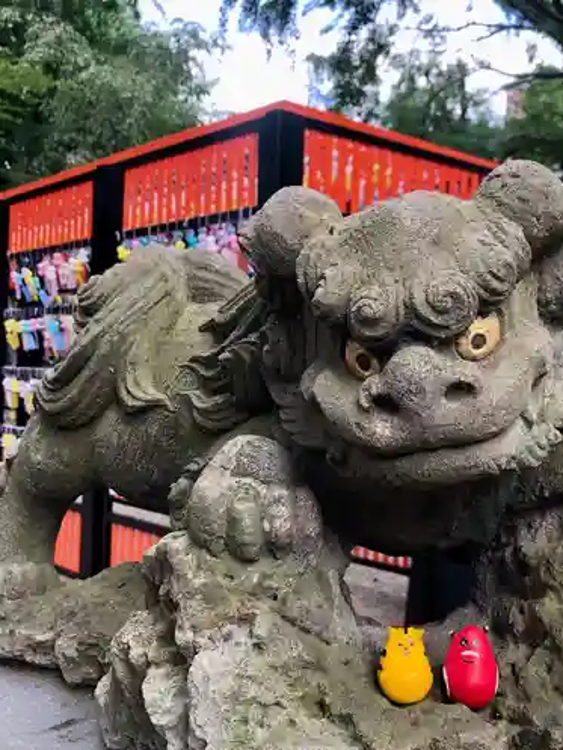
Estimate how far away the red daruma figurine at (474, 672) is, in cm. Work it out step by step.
Opposite edges: (470, 624), (470, 708)
Physical size ≈ 10.7 cm
Size in pixels = 708 - 624 = 84 px
Focal length ≈ 890 px
Depth = focal length × physical size / size in pixels = 890 × 10.7 / 84 = 113.4 cm
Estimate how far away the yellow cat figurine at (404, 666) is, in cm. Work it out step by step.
Opposite edges: (404, 628), (404, 705)
Physical size ≈ 9.8 cm
Size in pixels = 705 - 628 = 77 px
Depth = focal length × physical size / size in pixels = 890 × 9.8 / 77 = 113.3 cm
